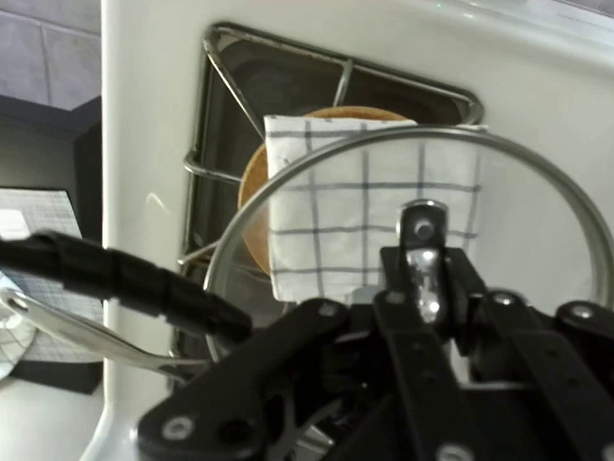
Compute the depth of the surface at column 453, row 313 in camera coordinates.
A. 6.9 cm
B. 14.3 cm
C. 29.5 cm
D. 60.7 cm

B

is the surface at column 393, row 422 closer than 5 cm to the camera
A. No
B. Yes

A

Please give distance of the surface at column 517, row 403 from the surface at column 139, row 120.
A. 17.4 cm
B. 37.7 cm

B

